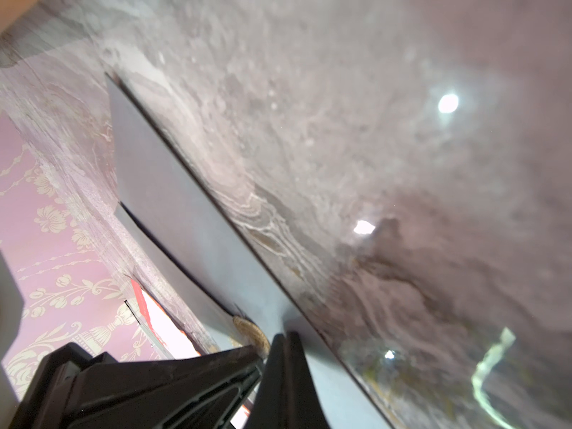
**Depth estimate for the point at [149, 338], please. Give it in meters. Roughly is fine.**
The point at [149, 338] sits about 0.62 meters away.

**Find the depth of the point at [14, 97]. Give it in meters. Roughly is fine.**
The camera is 0.23 meters from the point at [14, 97].

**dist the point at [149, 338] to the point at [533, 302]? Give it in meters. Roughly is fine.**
About 0.76 meters apart.

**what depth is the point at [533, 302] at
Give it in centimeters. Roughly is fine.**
Maybe 4 centimeters.

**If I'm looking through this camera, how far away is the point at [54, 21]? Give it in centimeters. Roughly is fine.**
10 centimeters, roughly.

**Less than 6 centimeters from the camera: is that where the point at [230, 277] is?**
Nope.

